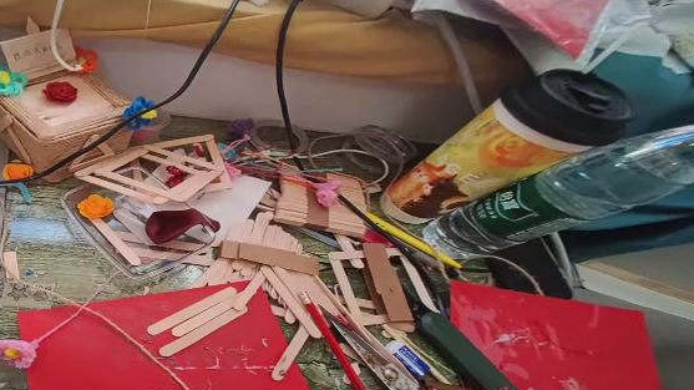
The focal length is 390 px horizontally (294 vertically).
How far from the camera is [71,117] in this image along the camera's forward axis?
291 mm

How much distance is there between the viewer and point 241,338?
0.307 m

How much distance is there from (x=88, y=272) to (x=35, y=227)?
74 mm

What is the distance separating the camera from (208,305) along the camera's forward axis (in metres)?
0.307

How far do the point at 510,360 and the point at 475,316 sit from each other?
0.189 feet

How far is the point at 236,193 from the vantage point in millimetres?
395

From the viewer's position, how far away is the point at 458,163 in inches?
17.53

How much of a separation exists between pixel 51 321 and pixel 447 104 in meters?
0.536

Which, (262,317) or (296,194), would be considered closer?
(262,317)

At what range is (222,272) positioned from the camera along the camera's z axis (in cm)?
33.7

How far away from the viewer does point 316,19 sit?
1.250ft

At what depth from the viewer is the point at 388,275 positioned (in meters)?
0.424

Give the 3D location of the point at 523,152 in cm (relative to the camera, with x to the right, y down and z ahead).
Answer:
(12.0, -3.7, 42.1)

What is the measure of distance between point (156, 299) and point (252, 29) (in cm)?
29.9

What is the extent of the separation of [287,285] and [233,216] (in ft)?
0.323

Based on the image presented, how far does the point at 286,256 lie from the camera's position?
0.376 m

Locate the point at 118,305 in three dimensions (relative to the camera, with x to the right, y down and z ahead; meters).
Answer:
(-0.161, 0.109, 0.262)

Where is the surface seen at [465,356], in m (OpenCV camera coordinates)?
(0.099, 0.186, 0.402)

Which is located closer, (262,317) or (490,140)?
(262,317)

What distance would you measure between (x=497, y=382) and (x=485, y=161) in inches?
9.69
